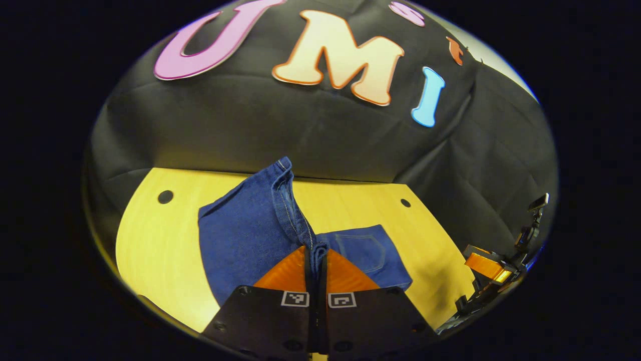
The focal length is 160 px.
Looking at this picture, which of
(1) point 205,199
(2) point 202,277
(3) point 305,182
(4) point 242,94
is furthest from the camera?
(3) point 305,182

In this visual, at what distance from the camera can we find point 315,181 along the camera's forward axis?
56.7 cm

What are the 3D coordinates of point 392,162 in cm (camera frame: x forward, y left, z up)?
(60.0, -29.0, 10.3)

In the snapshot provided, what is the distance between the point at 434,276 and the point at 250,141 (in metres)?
0.708

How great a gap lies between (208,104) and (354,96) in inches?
14.62

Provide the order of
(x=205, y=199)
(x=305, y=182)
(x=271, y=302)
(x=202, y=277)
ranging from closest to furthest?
(x=271, y=302)
(x=202, y=277)
(x=205, y=199)
(x=305, y=182)

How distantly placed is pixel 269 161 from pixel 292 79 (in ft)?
0.877

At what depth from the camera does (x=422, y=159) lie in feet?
2.146

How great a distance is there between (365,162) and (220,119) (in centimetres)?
48.4

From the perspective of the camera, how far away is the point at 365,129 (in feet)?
1.462

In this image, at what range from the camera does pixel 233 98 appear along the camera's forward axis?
0.278m

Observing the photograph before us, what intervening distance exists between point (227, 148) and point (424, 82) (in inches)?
26.38

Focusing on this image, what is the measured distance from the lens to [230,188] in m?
0.415

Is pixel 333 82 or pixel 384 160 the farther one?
pixel 384 160

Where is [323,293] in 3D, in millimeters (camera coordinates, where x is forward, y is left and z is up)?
(71, -1, -70)

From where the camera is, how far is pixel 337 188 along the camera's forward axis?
56.8 centimetres

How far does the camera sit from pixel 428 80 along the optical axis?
0.341m

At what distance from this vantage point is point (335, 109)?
378 mm

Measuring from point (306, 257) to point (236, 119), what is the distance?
1.233 feet

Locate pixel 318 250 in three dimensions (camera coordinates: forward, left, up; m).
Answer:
(0.130, 0.002, -0.066)

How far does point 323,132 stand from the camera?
423 mm

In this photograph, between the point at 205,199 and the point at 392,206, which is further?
the point at 392,206
